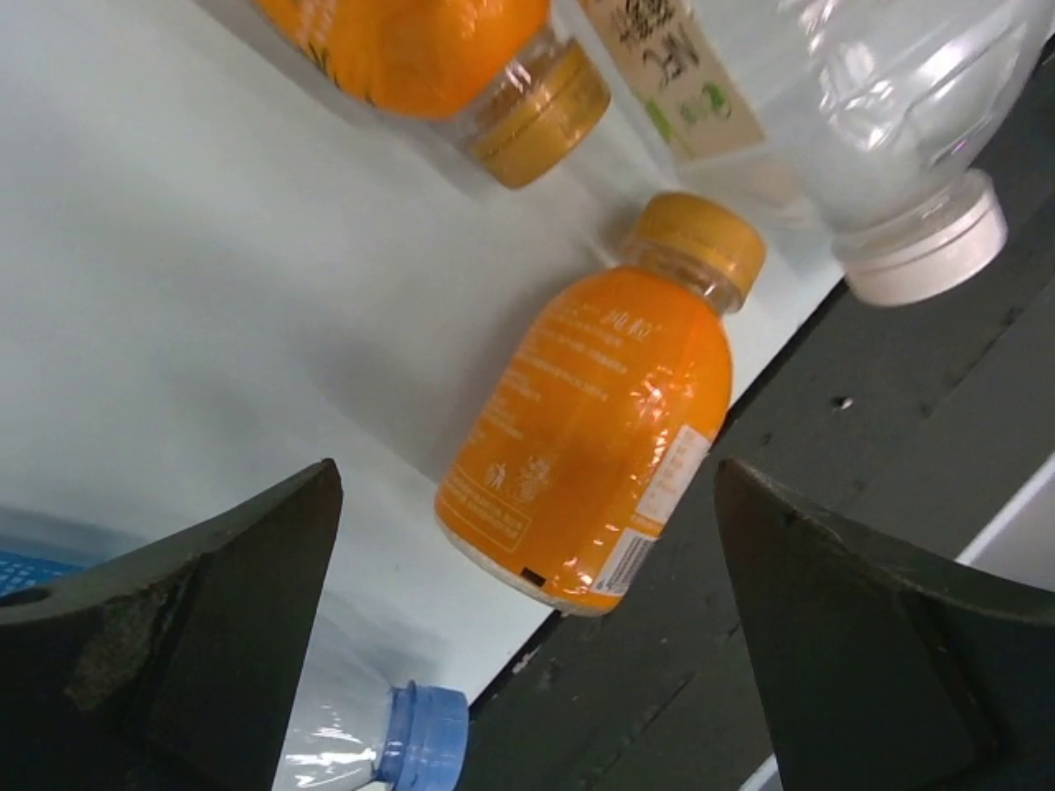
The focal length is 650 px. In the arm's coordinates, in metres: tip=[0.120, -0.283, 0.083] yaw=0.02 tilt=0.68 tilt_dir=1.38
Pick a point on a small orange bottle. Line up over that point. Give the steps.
Small orange bottle: at (594, 435)
Going straight down, the gripper lands at: (513, 452)
Error right in the image ≈ 0.020 m
Error up in the image ≈ 0.006 m
Image right, in the arm's axes = (cos(yaw), sin(yaw)) = (cos(0.02), sin(0.02)) = (1.000, 0.020)
Image up, in the arm's axes = (-sin(yaw), cos(yaw)) = (-0.020, 1.000)
Move = error right · image right + error up · image up = 0.020 · (1.000, 0.020) + 0.006 · (-0.020, 1.000) = (0.020, 0.006) m
New position = tip + move = (0.120, -0.283) + (0.020, 0.006) = (0.140, -0.277) m
Length of the move = √(0.020² + 0.006²) = 0.021 m
Lined up to begin with (within 0.02 m)? 0.021 ≥ 0.02, so no
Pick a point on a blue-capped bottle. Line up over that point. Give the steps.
Blue-capped bottle: at (404, 747)
Going straight down, the gripper lands at: (513, 452)
Error right in the image ≈ -0.033 m
Error up in the image ≈ -0.099 m
Image right, in the arm's axes = (cos(yaw), sin(yaw)) = (cos(0.02), sin(0.02)) = (1.000, 0.020)
Image up, in the arm's axes = (-sin(yaw), cos(yaw)) = (-0.020, 1.000)
Move = error right · image right + error up · image up = -0.033 · (1.000, 0.020) + (-0.099) · (-0.020, 1.000) = (-0.031, -0.100) m
New position = tip + move = (0.120, -0.283) + (-0.031, -0.100) = (0.089, -0.383) m
Length of the move = √((-0.031)² + (-0.100)²) = 0.105 m
Lined up to begin with (within 0.02 m)? 0.105 ≥ 0.02, so no
